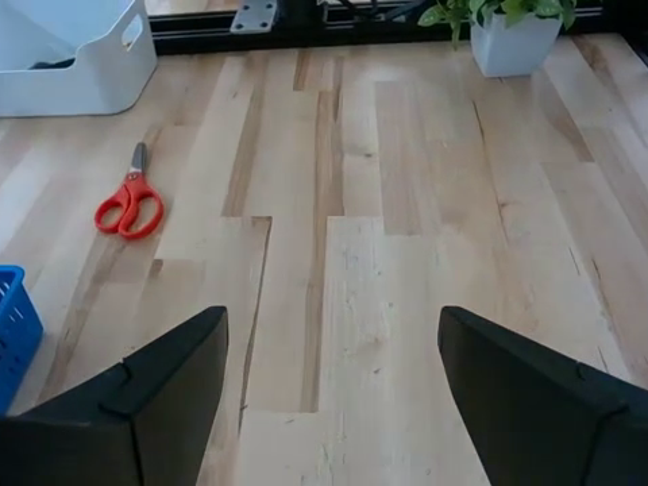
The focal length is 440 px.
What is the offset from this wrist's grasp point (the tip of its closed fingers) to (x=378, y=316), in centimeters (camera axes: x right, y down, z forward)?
(3.2, 2.8, 17.9)

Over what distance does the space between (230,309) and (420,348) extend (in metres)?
0.13

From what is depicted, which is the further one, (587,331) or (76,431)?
(587,331)

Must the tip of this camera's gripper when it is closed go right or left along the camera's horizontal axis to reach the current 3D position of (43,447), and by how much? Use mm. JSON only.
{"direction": "left", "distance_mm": 29}

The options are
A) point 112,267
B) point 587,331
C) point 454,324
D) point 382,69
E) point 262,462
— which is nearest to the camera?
point 454,324

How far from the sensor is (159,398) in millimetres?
63

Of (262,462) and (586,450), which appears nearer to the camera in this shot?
(586,450)

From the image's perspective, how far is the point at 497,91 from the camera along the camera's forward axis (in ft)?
1.47

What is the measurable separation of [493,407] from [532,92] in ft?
1.43

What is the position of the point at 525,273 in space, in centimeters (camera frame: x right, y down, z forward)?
(13.7, 2.1, 30.6)

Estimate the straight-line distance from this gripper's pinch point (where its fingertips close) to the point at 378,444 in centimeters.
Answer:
15.8

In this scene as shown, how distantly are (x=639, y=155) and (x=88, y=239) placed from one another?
0.46 meters

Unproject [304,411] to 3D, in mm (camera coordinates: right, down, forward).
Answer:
(-12, 97, 251)

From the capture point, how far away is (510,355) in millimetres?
80

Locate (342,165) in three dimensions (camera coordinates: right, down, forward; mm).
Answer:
(15, -68, 387)

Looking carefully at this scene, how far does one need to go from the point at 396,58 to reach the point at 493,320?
335 mm

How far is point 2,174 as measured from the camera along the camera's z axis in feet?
1.32

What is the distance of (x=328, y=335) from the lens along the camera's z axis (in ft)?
0.92

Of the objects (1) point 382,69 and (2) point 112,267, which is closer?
(2) point 112,267

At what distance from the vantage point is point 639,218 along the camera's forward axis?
333 mm

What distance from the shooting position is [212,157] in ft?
1.32

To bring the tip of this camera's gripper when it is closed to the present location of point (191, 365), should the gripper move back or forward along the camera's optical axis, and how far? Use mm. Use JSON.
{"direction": "back", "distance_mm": 34}

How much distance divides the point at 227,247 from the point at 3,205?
8.74 inches

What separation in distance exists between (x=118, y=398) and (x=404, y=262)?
0.27 m

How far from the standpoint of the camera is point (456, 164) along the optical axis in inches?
15.00

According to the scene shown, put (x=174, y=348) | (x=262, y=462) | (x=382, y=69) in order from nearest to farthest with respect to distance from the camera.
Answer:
(x=174, y=348) → (x=262, y=462) → (x=382, y=69)

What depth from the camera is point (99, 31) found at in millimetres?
510
